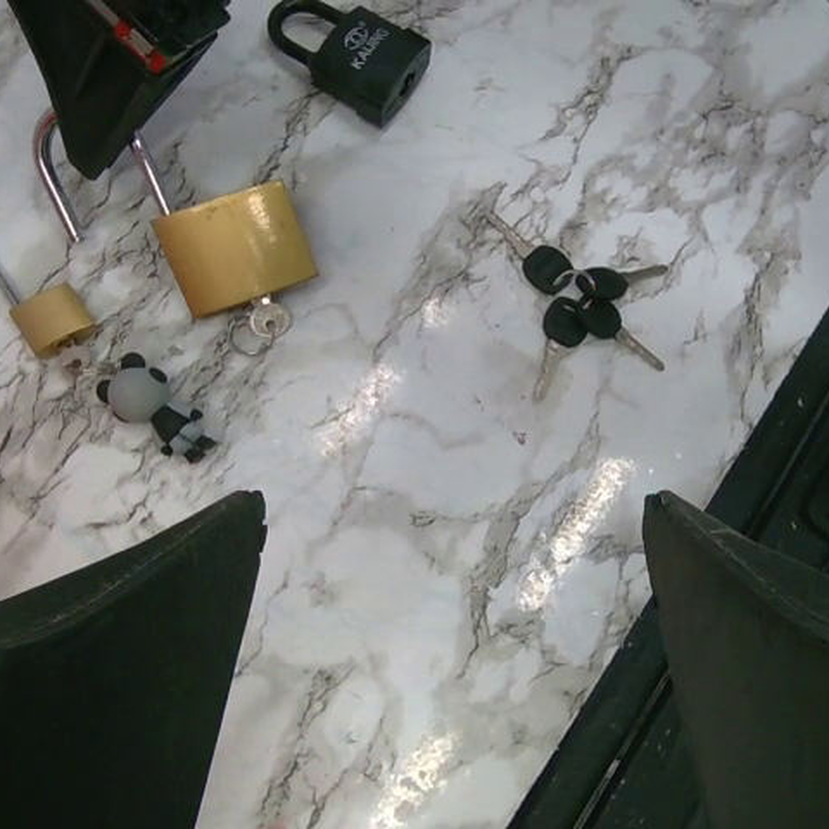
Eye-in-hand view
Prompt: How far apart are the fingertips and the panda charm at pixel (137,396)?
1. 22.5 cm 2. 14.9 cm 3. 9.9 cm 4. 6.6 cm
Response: 1

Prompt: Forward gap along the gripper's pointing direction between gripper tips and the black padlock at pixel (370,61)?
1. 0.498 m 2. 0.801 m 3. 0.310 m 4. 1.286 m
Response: 3

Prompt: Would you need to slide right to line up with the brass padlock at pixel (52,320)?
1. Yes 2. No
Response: 2

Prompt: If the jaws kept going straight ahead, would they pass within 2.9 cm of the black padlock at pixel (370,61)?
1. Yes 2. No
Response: 2

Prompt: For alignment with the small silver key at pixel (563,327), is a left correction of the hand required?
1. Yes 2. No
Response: 2

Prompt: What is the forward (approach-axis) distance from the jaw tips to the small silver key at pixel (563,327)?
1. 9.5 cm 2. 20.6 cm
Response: 2

